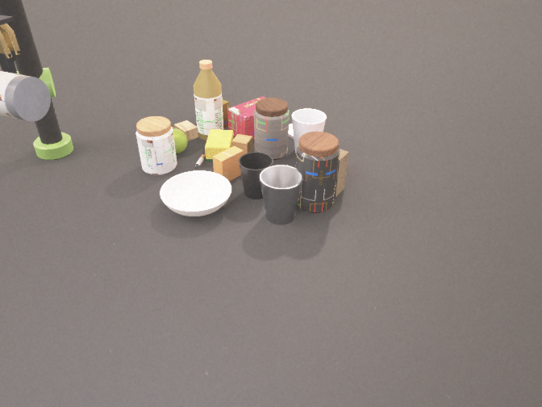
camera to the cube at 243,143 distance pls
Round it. 109 centimetres
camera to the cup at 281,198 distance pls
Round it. 86 centimetres
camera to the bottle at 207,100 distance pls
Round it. 111 centimetres
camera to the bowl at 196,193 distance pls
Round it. 98 centimetres
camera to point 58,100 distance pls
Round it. 136 centimetres
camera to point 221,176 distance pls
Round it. 97 centimetres
